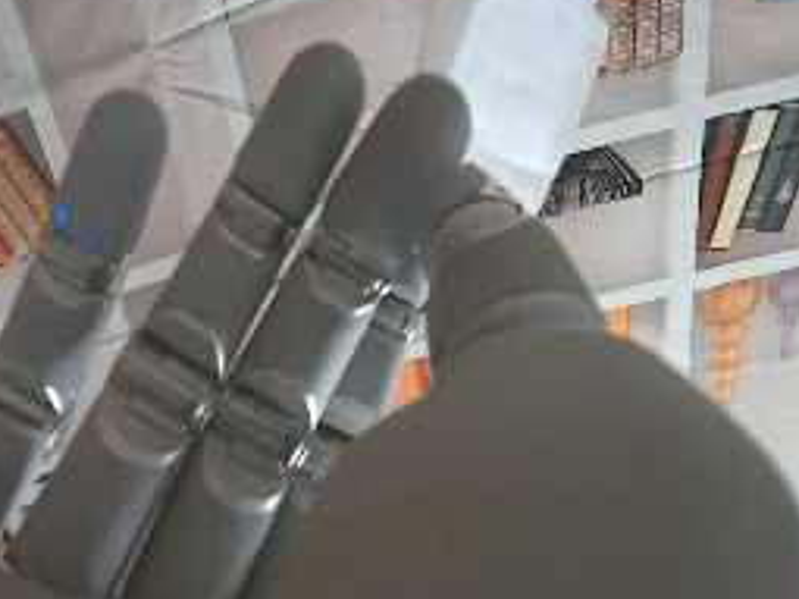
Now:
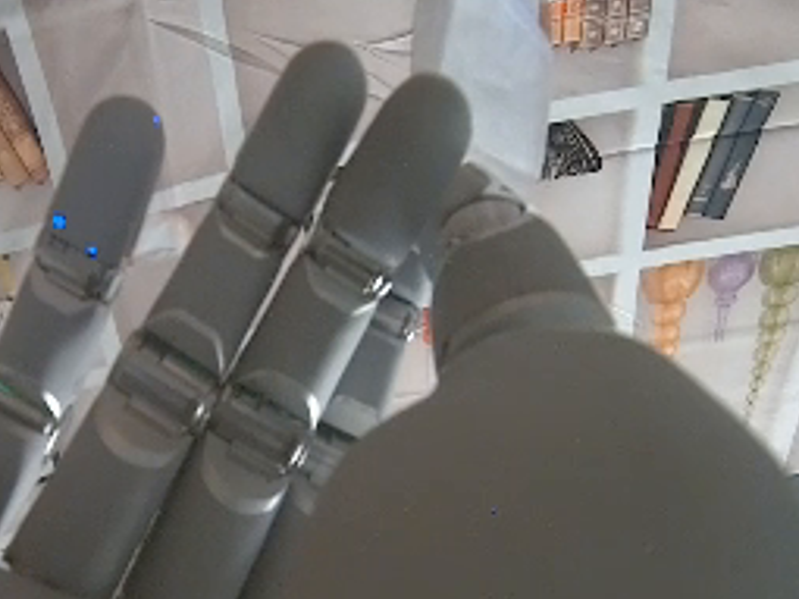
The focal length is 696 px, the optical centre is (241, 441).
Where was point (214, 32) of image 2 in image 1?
[232, 93]
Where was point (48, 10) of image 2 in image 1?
[67, 87]
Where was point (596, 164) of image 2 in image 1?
[637, 187]
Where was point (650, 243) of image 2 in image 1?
[701, 263]
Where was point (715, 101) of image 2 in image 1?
[762, 112]
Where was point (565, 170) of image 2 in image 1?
[604, 196]
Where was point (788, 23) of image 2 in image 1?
out of view
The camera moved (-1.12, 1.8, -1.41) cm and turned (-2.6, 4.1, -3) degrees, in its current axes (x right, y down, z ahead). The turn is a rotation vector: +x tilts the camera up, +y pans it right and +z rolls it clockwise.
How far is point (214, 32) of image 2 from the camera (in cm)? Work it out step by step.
Match in image 1: (232, 93)
Lens distortion: small, but non-square pixels can throw off triangulation
Estimated depth ≈ 55.1 cm
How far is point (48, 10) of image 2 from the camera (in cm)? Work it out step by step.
Match in image 1: (67, 87)
Lens distortion: small, but non-square pixels can throw off triangulation
Estimated depth ≈ 53.6 cm
